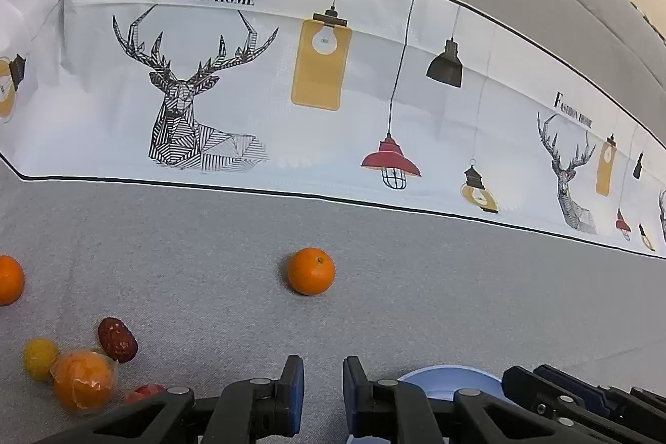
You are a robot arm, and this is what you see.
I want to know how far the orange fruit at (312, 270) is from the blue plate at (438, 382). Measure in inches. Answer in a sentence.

The straight-line distance between the orange fruit at (312, 270) and the blue plate at (438, 382) is 5.2 inches.

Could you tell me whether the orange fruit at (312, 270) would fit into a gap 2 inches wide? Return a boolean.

true

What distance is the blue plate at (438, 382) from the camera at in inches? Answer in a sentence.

The range from the camera to the blue plate at (438, 382) is 10.7 inches.

